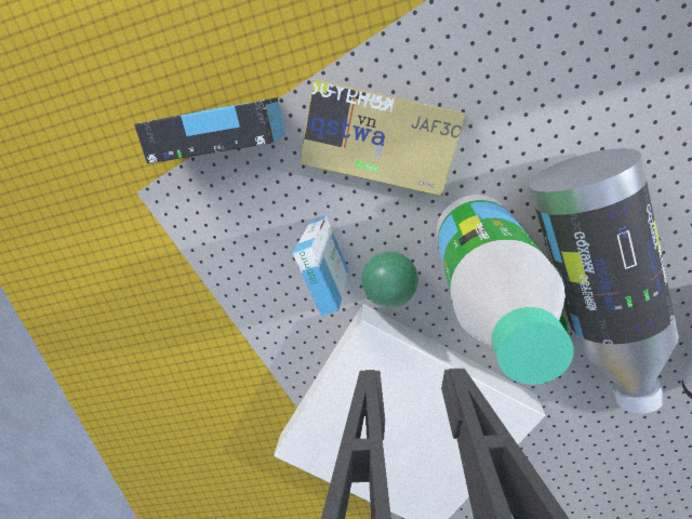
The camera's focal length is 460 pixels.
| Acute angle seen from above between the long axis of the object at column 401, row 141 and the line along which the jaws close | 12° |
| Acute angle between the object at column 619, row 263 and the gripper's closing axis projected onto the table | 67° |
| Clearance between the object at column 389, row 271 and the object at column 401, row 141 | 5cm |
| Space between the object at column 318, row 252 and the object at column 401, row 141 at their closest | 4cm |
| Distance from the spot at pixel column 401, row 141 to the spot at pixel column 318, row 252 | 9cm |
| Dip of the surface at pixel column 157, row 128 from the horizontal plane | 0° |
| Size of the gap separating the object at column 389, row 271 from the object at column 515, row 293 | 2cm |
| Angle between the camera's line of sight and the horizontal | 67° |
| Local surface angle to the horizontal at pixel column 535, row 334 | 0° |
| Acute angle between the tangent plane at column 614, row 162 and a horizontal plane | 90° |
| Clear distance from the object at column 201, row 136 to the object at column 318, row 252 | 6cm |
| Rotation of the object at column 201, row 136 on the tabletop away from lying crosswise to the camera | 10° |
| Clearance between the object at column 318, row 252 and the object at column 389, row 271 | 1cm |
